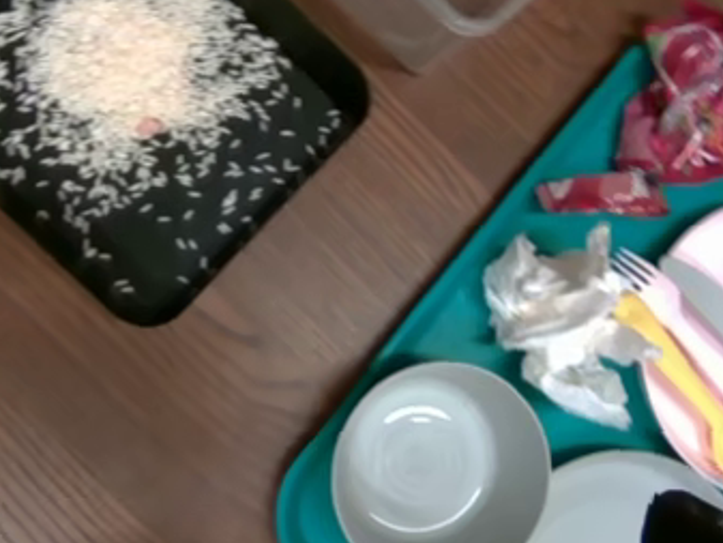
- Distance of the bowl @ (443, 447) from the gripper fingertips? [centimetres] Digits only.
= 33.0
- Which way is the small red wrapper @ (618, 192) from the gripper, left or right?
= right
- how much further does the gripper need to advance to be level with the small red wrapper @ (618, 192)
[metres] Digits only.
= 0.325
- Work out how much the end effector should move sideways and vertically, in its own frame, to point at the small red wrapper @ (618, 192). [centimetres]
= right by 18.3, down by 6.9
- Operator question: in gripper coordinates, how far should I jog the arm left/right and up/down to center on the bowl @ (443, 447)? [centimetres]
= right by 7.6, down by 20.1
